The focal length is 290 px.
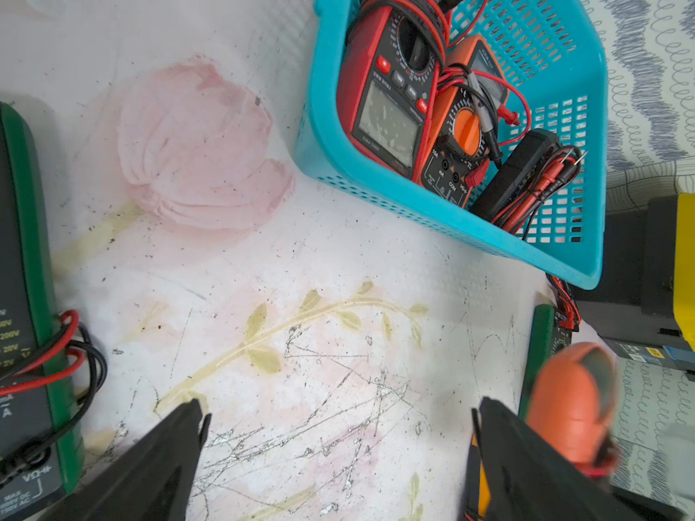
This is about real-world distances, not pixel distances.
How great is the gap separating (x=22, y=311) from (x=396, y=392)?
267 millimetres

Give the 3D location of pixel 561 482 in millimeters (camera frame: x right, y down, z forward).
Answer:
(46, 45, 65)

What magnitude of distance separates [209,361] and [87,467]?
7.4 centimetres

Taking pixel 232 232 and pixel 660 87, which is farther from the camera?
pixel 660 87

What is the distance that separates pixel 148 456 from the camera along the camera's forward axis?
7.1 cm

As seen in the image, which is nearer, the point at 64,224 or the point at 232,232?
the point at 64,224

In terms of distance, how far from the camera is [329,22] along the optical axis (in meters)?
0.126

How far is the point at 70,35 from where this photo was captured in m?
0.154

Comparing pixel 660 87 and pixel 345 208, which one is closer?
pixel 345 208

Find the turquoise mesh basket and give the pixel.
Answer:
(312, 135)

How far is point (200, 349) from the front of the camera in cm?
19.0

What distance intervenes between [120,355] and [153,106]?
0.141 m

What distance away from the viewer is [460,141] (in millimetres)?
281

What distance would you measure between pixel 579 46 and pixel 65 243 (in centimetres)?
49.2

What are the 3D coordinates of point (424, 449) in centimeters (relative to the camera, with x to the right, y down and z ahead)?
(7.9, 18.2, 30.8)

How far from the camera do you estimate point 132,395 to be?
16.9 centimetres

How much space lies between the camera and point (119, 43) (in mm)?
166

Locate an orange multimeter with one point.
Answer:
[570,406]

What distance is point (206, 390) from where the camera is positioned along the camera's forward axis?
191 millimetres
